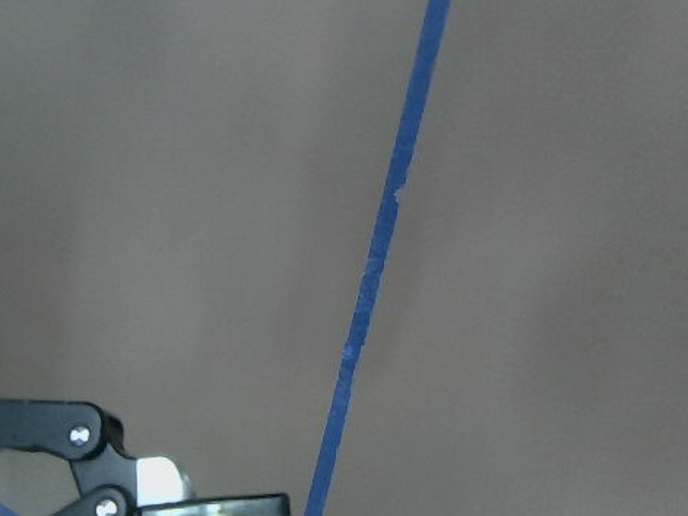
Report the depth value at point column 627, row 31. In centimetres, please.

26.7

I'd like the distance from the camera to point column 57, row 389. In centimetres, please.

43.4

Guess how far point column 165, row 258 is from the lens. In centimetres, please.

38.1

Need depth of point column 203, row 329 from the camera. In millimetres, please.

374

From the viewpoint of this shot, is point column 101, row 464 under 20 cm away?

yes

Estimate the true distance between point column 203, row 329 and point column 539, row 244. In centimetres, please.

18.7

